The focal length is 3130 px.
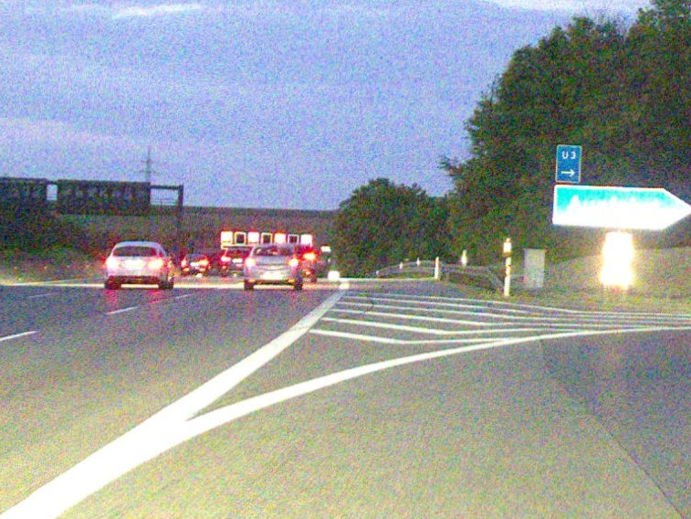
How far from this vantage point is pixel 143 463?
65.1 ft

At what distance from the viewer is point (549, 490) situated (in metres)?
18.1

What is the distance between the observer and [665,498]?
17.9 meters

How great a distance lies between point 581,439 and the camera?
22.7 metres

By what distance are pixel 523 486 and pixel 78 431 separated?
533cm

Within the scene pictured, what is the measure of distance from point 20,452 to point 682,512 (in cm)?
576

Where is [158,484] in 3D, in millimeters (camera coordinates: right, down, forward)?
(-1086, 1299, 18272)

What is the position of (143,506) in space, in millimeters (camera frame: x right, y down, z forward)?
(-1077, 1311, 16818)

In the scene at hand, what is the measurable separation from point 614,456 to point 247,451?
8.18ft

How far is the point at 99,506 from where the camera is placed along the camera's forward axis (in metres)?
16.8

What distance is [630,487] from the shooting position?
18487mm

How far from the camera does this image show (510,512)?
54.6ft

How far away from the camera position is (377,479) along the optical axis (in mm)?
18723

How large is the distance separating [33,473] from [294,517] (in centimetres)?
318

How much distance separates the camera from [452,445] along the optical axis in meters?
22.1

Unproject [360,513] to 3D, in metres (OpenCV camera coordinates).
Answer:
(0.08, 1.33, 16.49)

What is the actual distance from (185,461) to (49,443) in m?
2.18
